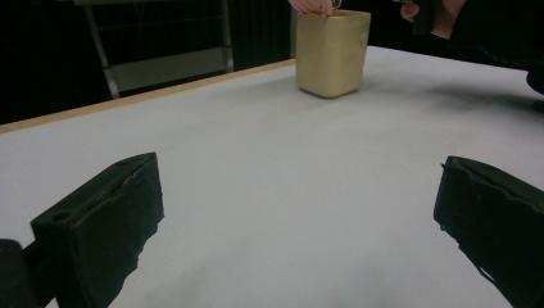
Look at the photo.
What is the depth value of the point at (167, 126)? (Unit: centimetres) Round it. Roughly 35 centimetres.
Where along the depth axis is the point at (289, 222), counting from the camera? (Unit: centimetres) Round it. Roughly 21 centimetres.
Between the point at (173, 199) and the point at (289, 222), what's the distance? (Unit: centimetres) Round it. The distance is about 10 centimetres.
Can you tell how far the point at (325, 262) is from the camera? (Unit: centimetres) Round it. The depth is 18 centimetres.
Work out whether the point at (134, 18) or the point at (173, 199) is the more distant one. The more distant is the point at (134, 18).
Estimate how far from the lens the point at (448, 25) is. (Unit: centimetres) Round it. Depth: 37 centimetres.
